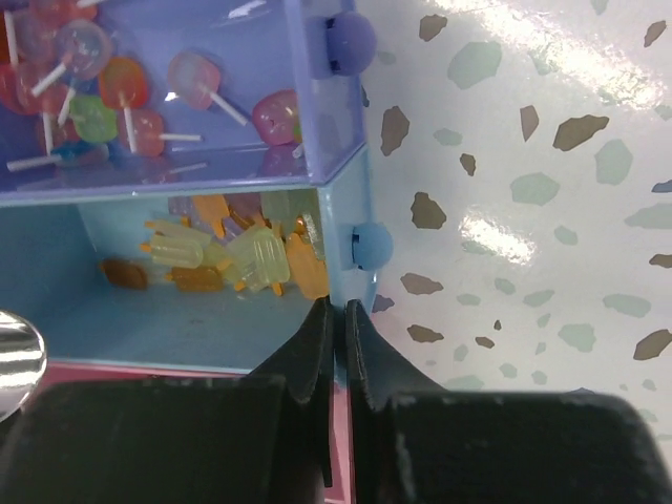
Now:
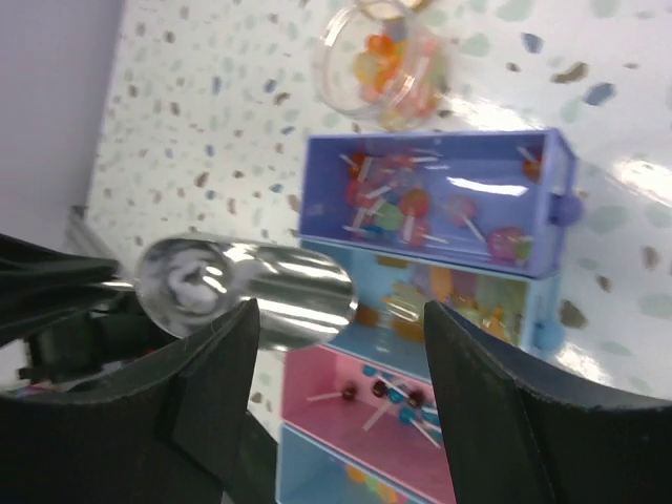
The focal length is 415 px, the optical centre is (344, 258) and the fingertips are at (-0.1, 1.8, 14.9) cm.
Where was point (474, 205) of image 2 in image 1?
[214, 66]
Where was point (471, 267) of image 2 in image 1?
[238, 186]
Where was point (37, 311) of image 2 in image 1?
out of view
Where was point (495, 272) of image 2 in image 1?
[269, 186]
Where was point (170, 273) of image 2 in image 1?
out of view
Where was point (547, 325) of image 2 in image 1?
[365, 233]
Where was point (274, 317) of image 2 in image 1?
out of view
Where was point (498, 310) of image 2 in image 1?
[298, 222]
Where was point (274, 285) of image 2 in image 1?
out of view
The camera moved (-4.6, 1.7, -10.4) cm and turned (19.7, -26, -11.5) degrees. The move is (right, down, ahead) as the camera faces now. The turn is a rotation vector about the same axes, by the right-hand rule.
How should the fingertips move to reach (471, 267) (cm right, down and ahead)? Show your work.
In image 1: (238, 186)
Lens distortion: small
Without the rotation = (238, 186) rotated by (-19.7, 26, 11.5) degrees = (432, 331)
Parallax in y = 331 - 267 = 64 px
Pixels from centre = 331 - 258 = 73 px
Depth = (focal length * move down - pixels from centre * move ahead) / parallax = (415 * 1.7 - 73 * (-10.4)) / 64 = (705.5 - (-759.2)) / 64 = 1464.7 / 64 = 22.9 cm
Right of the camera = (x - centre x) * depth / focal length = (471 - 344) * 22.9 / 415 = 7.0 cm
Down from the camera = (y - centre y) * depth / focal length = (267 - 258) * 22.9 / 415 = 0.5 cm
From the fingertips = (right, down, depth) - fingertips = (7.0, 0.5, 22.9) - (-0.1, 1.8, 14.9) = (7.1, -1.3, 8.0) cm
Between the fingers? no
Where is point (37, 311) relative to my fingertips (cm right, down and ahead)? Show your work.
In image 1: out of view, so can't triangulate
Depth by eye ≈ 19.9 cm
Right of the camera ≈ -15.0 cm
Down from the camera ≈ 2.6 cm
From the fingertips = (right, down, depth) - fingertips = (-15.0, 2.6, 19.9) - (-0.1, 1.8, 14.9) = (-14.9, 0.8, 5.0) cm
Between the fingers? no
